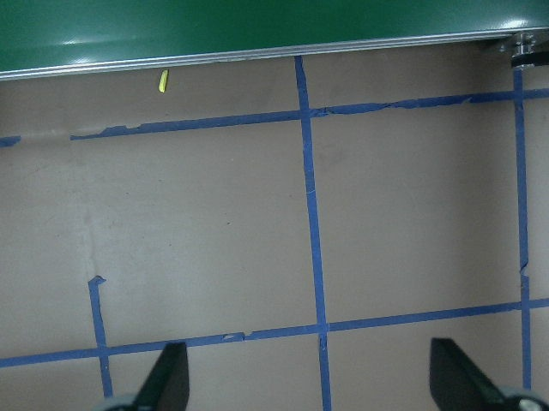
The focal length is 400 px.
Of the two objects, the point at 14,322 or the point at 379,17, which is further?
the point at 14,322

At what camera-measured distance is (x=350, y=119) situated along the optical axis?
436 mm

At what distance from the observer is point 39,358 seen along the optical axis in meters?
0.45

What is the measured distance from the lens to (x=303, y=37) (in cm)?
36.0

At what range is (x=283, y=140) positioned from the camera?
434mm

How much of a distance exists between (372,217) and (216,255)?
7.10 inches

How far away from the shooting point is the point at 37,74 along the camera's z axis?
1.164 ft

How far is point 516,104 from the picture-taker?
1.453 feet

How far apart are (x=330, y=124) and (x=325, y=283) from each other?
0.18m

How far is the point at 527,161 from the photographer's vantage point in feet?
1.48

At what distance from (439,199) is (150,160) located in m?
0.32

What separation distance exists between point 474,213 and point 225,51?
32.4 cm

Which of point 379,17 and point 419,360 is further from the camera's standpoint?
point 419,360

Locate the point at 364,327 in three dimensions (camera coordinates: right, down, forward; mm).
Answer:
(101, 142, 460)

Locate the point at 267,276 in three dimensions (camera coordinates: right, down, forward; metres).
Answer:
(-0.012, 0.081, 0.448)

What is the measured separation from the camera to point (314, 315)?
455 mm

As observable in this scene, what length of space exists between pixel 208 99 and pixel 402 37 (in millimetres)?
203

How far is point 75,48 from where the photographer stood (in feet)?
1.15

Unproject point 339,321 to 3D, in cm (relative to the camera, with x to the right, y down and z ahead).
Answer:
(7.1, 13.5, 45.7)

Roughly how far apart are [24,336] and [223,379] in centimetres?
22.8
